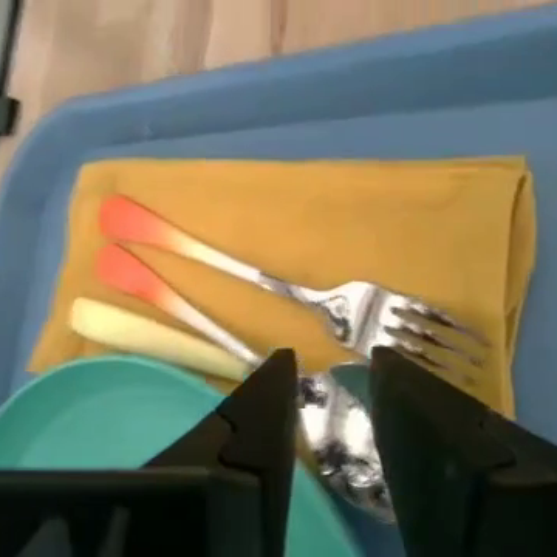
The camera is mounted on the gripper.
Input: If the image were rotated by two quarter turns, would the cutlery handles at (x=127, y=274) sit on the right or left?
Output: Right.
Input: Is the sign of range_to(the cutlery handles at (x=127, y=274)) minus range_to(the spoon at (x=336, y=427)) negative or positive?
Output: Positive.
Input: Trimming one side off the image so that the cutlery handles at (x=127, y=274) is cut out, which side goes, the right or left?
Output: Left.
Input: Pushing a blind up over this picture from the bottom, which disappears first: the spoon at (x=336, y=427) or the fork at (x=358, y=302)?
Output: The spoon.
